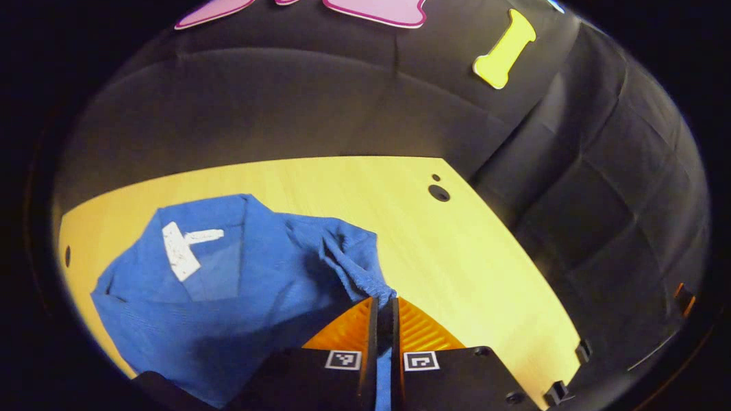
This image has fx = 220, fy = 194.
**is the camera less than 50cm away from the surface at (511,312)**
Yes

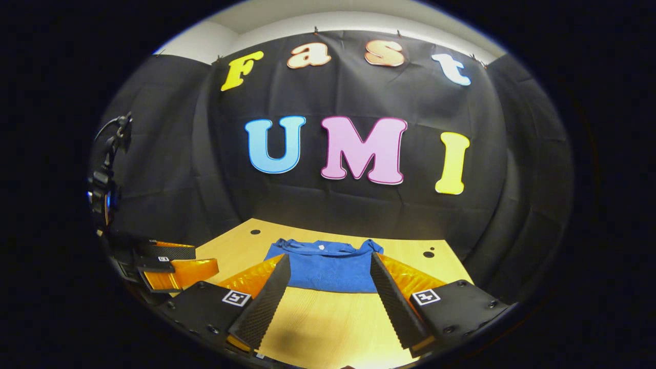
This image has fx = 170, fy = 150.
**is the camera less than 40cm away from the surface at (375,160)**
No

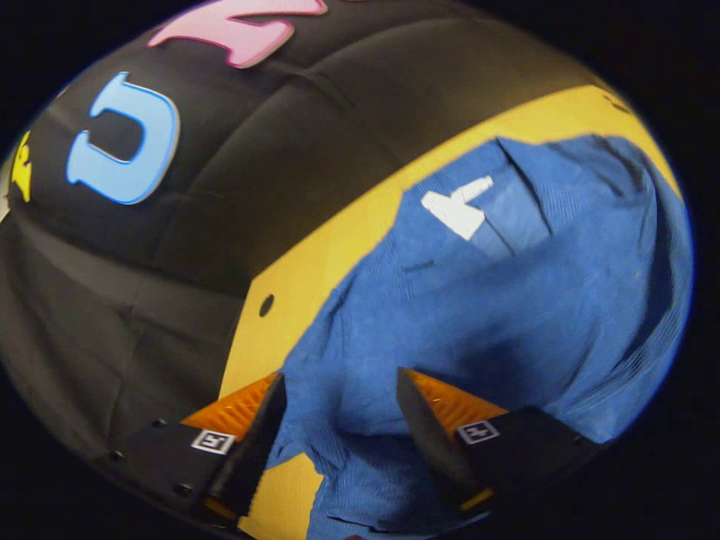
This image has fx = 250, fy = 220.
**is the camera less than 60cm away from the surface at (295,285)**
Yes

